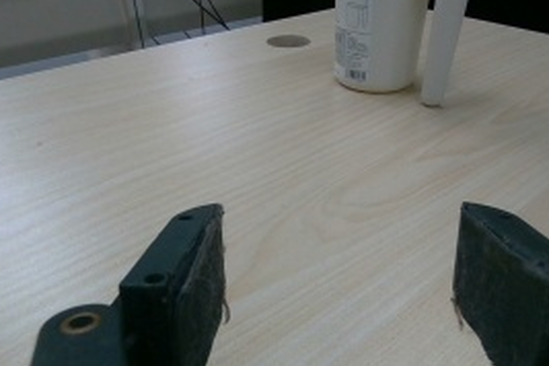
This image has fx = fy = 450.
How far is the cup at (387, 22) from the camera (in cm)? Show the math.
Physical size ≈ 9.7 cm
Opposite edges: (335, 11), (457, 37)
Size in the image = √((457 − 335)² + (37 − 11)²) = 125 px
Depth = focal length × physical size / size in the image = 450 × 9.7 / 125 = 34.9 cm
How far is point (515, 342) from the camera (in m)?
0.078
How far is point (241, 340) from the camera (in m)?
0.172
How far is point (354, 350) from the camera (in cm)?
16.9
